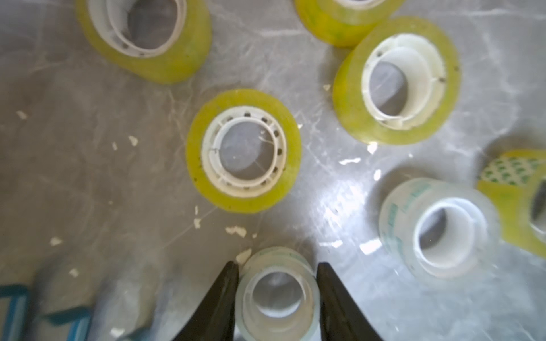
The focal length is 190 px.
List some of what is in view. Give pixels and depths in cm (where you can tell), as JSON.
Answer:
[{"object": "clear tape roll", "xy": [277, 297]}, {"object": "grey tabletop", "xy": [88, 177], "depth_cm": 9.6}]

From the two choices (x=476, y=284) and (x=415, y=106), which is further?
(x=476, y=284)

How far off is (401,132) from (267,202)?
0.212 ft

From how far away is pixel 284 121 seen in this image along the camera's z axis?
0.080 m

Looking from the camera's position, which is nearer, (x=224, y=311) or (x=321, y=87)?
(x=224, y=311)

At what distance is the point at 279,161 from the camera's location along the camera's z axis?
0.293ft

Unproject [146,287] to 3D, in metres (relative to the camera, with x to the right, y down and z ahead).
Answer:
(-0.069, 0.062, 0.103)

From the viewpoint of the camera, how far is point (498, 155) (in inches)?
4.04

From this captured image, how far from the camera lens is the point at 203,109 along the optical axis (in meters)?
0.078

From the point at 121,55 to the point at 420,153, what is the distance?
0.145 metres

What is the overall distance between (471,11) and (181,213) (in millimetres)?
175

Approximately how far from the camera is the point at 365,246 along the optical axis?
0.345 ft

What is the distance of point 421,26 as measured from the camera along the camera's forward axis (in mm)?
78

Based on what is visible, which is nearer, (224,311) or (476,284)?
(224,311)

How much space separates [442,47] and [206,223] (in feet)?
0.431

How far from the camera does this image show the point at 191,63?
0.279 ft

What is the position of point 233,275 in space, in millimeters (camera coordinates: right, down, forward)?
(-19, 47, 87)

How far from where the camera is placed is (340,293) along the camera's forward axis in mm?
72
